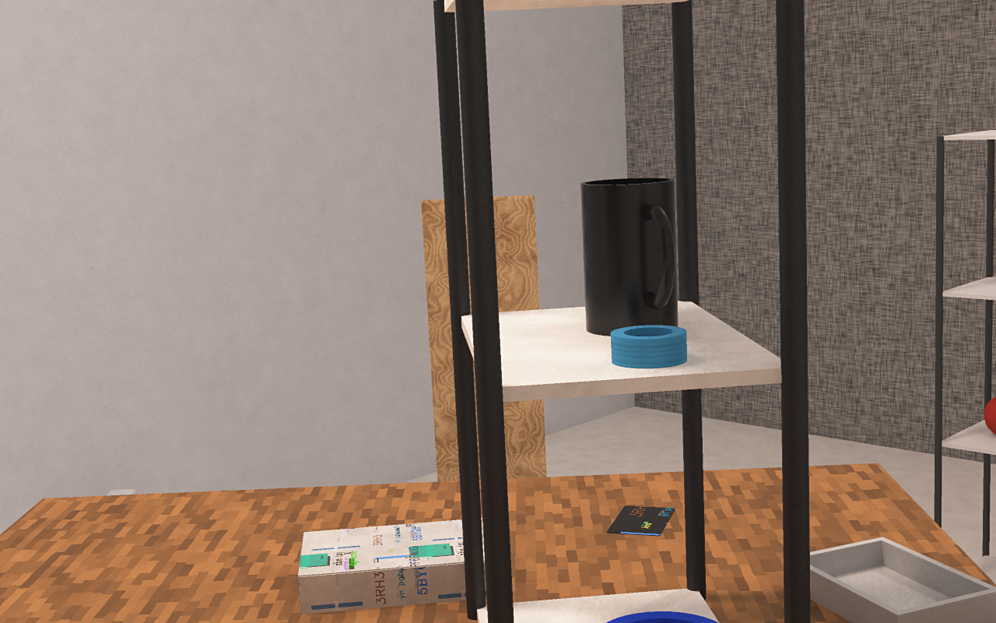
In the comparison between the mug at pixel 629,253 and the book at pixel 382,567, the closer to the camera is the mug.
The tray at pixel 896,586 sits 1115 millimetres from the camera.
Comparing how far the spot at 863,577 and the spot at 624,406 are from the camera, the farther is the spot at 624,406.
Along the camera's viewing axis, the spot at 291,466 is 4195 millimetres out.
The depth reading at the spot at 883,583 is 1122 millimetres.
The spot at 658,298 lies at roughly 901 millimetres from the camera.
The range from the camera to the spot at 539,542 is 1277 millimetres.
